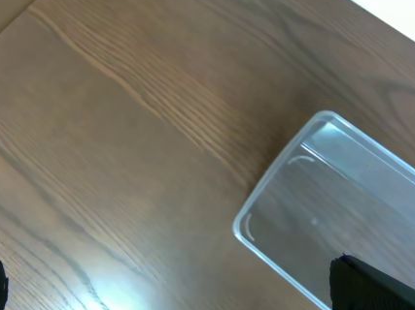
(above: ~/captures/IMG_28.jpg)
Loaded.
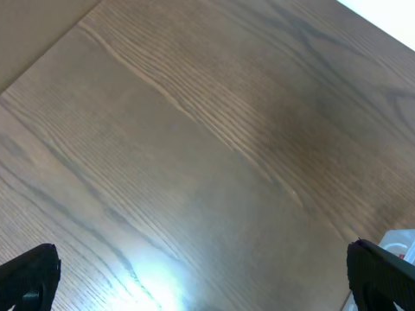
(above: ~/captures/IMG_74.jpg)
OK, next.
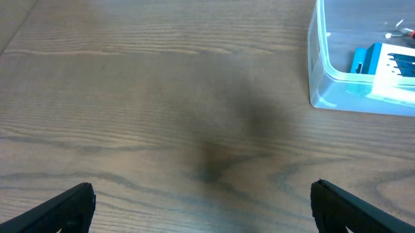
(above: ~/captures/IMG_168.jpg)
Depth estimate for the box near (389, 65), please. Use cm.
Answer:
Roughly 30.5 centimeters.
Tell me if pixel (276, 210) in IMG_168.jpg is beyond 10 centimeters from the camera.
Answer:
Yes.
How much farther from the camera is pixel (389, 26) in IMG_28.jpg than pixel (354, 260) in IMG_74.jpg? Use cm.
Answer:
44.2 centimeters.
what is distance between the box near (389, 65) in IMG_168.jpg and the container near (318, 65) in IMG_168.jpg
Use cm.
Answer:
Roughly 13.1 centimeters.
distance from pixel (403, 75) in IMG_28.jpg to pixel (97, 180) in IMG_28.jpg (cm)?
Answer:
Roughly 49.0 centimeters.
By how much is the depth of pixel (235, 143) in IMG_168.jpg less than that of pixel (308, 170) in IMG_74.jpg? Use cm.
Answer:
13.9 centimeters.
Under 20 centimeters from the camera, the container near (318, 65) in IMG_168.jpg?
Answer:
No.
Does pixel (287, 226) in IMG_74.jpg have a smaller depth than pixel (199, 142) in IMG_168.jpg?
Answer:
No.
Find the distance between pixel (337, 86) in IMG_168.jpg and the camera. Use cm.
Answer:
Roughly 24.5 centimeters.
